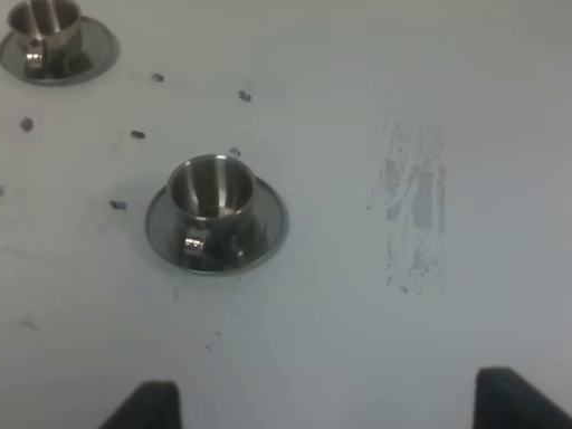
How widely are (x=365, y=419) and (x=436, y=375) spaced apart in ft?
0.17

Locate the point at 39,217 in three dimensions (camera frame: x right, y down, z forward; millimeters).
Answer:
(-171, 2, 473)

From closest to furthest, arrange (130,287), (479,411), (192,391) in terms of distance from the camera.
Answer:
(479,411), (192,391), (130,287)

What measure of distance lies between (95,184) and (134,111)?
86mm

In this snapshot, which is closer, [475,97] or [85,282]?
[85,282]

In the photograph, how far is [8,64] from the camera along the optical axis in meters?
0.57

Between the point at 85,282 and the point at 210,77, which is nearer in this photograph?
the point at 85,282

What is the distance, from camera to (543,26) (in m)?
0.65

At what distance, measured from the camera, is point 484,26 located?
2.133ft

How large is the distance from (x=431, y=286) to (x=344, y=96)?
0.20 meters

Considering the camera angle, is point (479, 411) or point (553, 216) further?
point (553, 216)

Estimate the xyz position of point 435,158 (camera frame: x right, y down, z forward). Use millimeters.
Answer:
(116, -44, 525)

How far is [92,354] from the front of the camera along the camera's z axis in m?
0.40

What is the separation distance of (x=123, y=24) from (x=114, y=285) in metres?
0.30

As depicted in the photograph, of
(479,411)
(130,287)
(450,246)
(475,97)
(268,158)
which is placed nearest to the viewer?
(479,411)

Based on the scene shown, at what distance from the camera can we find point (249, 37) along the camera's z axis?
2.055ft

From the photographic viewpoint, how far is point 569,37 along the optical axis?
0.64m

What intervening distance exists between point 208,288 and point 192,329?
3.2 cm

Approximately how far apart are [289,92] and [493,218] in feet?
0.66

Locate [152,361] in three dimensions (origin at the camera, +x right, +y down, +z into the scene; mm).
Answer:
(-79, 87, 399)

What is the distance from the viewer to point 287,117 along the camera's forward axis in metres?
0.55

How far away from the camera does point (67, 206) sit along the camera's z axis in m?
0.48

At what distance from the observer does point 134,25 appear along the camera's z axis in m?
0.63
